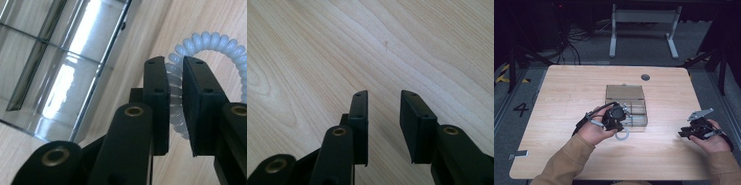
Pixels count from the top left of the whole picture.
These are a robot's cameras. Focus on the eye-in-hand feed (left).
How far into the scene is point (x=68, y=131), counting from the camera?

That's 20.5 cm.

